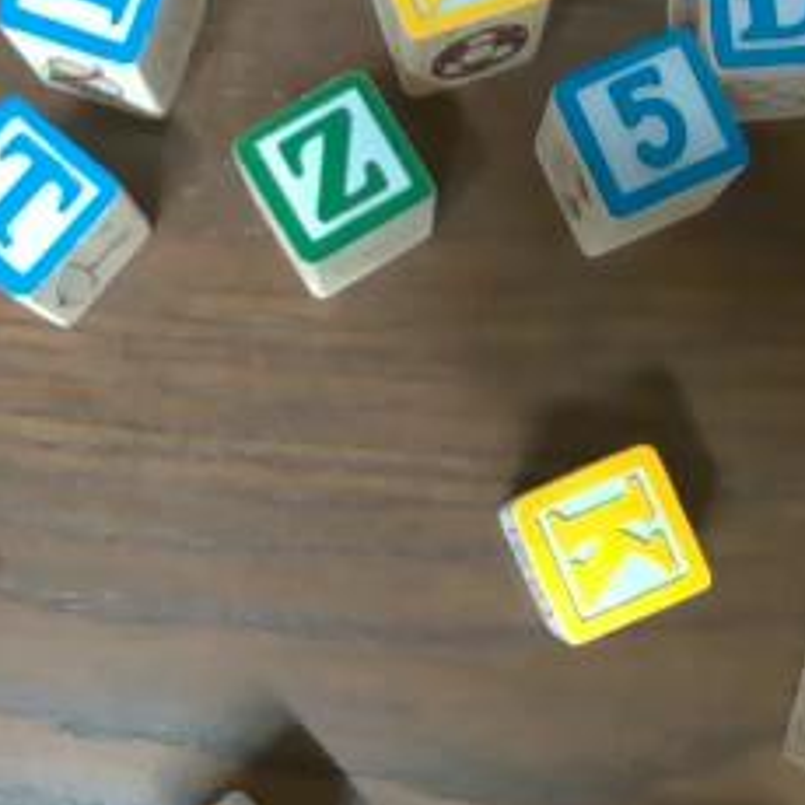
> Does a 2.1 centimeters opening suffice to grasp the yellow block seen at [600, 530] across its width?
no
